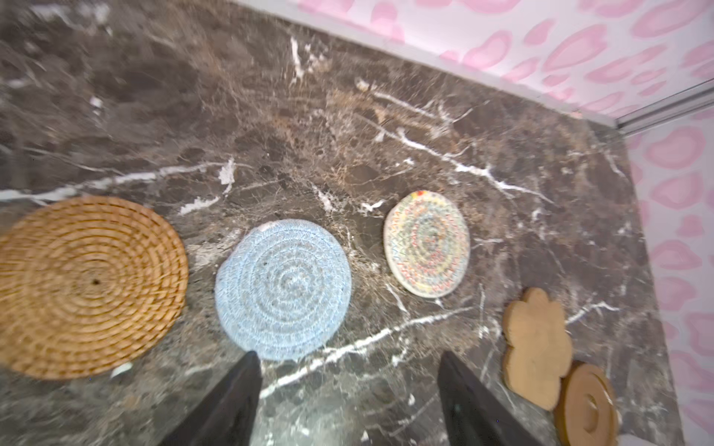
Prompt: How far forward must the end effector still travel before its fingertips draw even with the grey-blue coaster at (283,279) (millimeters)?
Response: 102 mm

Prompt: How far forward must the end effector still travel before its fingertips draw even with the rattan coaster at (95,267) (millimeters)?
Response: 74 mm

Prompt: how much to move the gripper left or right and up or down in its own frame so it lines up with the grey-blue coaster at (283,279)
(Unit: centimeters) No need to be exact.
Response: 5 cm left, 4 cm down

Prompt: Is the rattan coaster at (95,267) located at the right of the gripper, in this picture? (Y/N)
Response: N

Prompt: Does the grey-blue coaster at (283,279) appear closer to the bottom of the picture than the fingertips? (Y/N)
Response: N

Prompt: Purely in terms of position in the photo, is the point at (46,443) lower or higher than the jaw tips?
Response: lower

